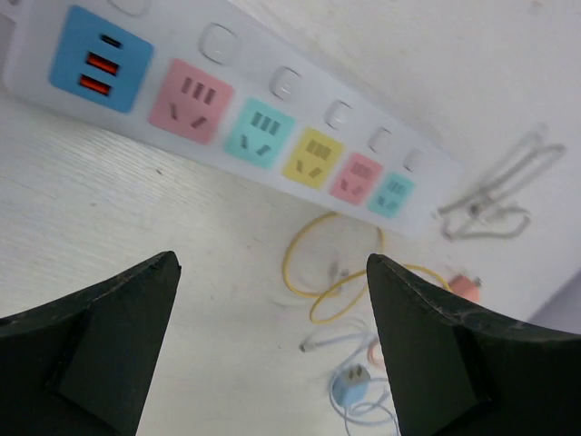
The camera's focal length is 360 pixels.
Operator: Work out how far left or right the white power strip at <186, 77> is from the claw. I need it in centimeters.
Robot: 4.2 cm left, more or less.
Operator: Give the along-axis distance from the fingertip plane to the white power strip at <186, 77>. I need it in centimeters.
Robot: 7.8 cm more.
